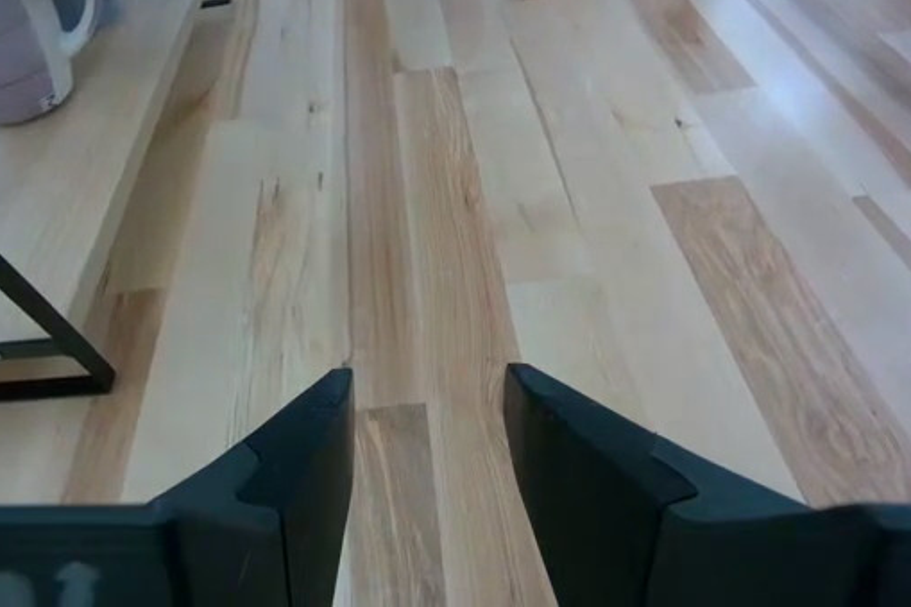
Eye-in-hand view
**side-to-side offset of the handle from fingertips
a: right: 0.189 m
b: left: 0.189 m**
b

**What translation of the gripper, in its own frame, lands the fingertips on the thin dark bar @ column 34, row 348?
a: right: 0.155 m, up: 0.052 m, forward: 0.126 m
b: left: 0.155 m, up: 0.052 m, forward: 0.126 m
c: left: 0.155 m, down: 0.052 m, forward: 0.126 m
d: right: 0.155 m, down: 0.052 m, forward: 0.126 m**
c

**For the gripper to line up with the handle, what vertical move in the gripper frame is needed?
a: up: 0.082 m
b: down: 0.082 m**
a

